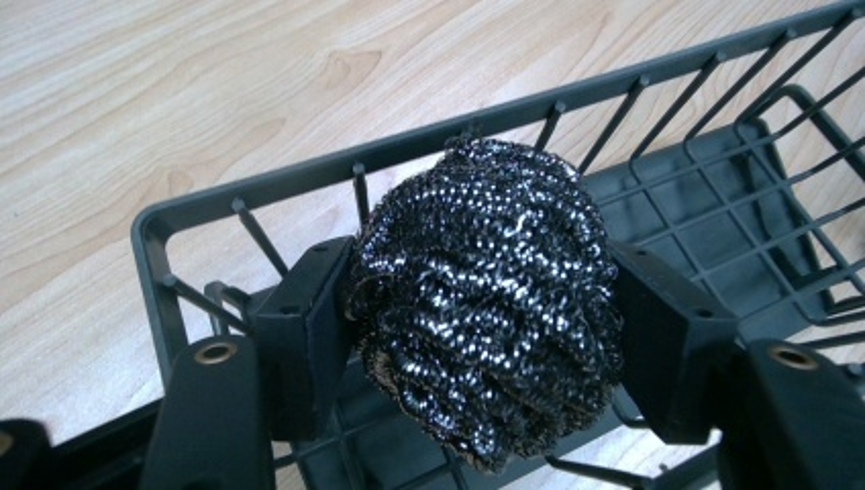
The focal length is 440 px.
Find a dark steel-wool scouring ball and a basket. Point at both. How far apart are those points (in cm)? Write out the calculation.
Dark steel-wool scouring ball: at (482, 307), depth ≈ 7.2 cm
Basket: at (710, 194), depth ≈ 18.5 cm
Difference in the image plane ≈ 11.3 cm
Depth difference = 18.5 − 7.2 = 11.3 cm
Distance = √(difference in the image plane² + depth difference²) = √(11.3² + 11.3²) = 16.0 cm
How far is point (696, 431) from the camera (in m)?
0.074
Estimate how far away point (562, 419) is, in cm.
7.6
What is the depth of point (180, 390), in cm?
6.1
